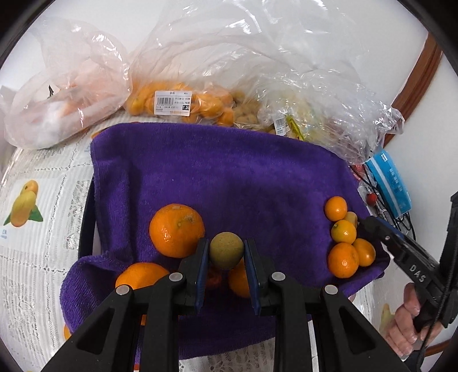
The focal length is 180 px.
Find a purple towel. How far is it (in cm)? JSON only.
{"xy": [229, 177], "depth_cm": 19.5}
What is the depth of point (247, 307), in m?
0.126
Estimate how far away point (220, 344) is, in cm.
8.2
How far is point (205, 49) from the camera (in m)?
0.142
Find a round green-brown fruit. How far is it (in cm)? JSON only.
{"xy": [226, 251], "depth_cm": 10.7}
